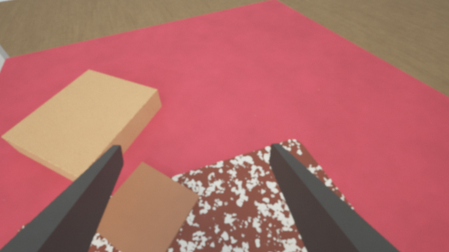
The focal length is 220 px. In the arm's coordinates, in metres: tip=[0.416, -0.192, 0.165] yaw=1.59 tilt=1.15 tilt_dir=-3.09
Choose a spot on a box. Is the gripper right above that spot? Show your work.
Box: pixel (85, 122)
Spot straight below the gripper: (205, 231)
Gap right in the image ≈ -0.165 m
Gap up in the image ≈ 0.135 m
Image right, in the arm's axes = (cos(yaw), sin(yaw)) = (cos(1.59), sin(1.59)) = (-0.019, 1.000)
Image up, in the arm's axes = (-sin(yaw), cos(yaw)) = (-1.000, -0.019)
Move = gap right × image right + gap up × image up = -0.165 × (-0.019, 1.000) + 0.135 × (-1.000, -0.019) = (-0.132, -0.168) m
New position = tip + move = (0.416, -0.192) + (-0.132, -0.168) = (0.284, -0.360) m
Distance to move = √((-0.132)² + (-0.168)²) = 0.214 m
Lined up (within 0.02 m)? 0.214 ≥ 0.02, so no
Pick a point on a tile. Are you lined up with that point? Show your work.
Tile: pixel (147, 215)
Spot straight below the gripper: (205, 231)
Gap right in the image ≈ -0.067 m
Gap up in the image ≈ 0.017 m
Image right, in the arm's axes = (cos(yaw), sin(yaw)) = (cos(1.59), sin(1.59)) = (-0.019, 1.000)
Image up, in the arm's axes = (-sin(yaw), cos(yaw)) = (-1.000, -0.019)
Move = gap right × image right + gap up × image up = -0.067 × (-0.019, 1.000) + 0.017 × (-1.000, -0.019) = (-0.016, -0.067) m
New position = tip + move = (0.416, -0.192) + (-0.016, -0.067) = (0.400, -0.259) m
Distance to move = √((-0.016)² + (-0.067)²) = 0.069 m
Lined up (within 0.02 m)? 0.069 ≥ 0.02, so no
